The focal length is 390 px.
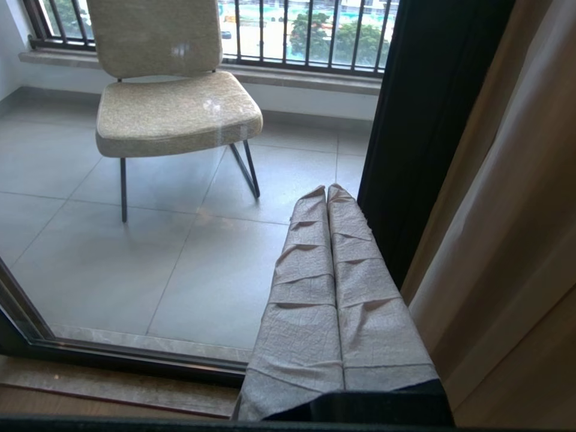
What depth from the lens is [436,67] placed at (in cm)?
50.2

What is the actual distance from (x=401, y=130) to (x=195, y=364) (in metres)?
0.933

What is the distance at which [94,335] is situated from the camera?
4.112ft

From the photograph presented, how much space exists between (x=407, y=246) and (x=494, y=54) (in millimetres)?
341

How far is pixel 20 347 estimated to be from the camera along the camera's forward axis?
1.148 meters

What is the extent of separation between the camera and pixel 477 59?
1.586 feet

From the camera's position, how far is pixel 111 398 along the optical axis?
115.3cm

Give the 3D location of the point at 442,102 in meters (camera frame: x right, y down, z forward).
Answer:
(0.211, -0.153, 0.528)

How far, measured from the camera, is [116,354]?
1.182 m

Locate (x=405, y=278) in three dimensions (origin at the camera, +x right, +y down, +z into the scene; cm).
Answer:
(22.6, 12.0, 73.8)

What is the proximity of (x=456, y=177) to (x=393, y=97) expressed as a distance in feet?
0.503

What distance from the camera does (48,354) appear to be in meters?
1.186

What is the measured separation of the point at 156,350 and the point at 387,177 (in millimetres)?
916

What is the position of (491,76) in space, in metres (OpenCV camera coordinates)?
(0.256, -0.175, 0.487)

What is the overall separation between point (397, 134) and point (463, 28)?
0.519ft

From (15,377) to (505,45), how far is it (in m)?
1.434

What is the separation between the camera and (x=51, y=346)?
46.09 inches

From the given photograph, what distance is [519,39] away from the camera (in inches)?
17.39
